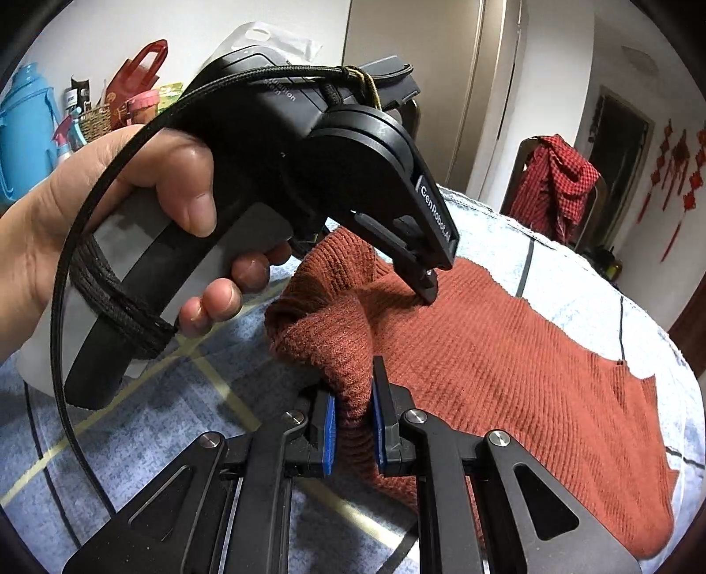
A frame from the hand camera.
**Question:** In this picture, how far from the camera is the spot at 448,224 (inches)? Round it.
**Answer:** 4

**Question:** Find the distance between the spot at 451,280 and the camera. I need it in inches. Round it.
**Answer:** 8

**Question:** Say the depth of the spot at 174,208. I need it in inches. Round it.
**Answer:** 3

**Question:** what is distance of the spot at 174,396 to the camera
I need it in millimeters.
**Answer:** 112

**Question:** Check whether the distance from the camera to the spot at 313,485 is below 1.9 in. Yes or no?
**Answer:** No

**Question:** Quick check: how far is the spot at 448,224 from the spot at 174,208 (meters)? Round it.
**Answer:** 0.11

